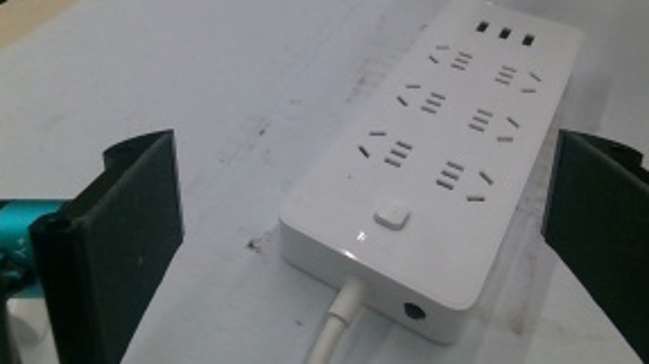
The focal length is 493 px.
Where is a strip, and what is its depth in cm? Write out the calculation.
Pixel: (432, 154)
Edges: (357, 105), (520, 194)
Size in pixels = sqrt((520 - 357)^2 + (194 - 105)^2) = 186 px
True size ≈ 8.8 cm
Depth = focal length * true size / size in pixels = 493 * 8.8 / 186 = 23.3 cm
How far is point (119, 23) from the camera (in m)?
0.361
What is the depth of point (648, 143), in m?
0.273
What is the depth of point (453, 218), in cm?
20.2
